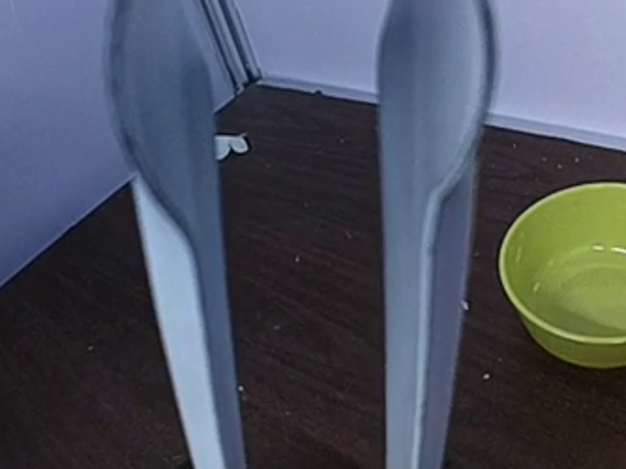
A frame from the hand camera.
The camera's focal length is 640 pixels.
Does the camera see point (514,152) at a greater distance than point (315,128)? True or false?
False
What depth does the camera see point (235,212) at in mm?
513
Point (510,166) and point (313,393): which one is nearer to the camera?
point (313,393)
Depth estimate for point (551,181), please. Measure in mm.
435
Give the depth of point (291,220) relative to the camera. Measure in mm.
487
Calculate the distance from point (514,152) to point (510,166). Measure in mm.
17
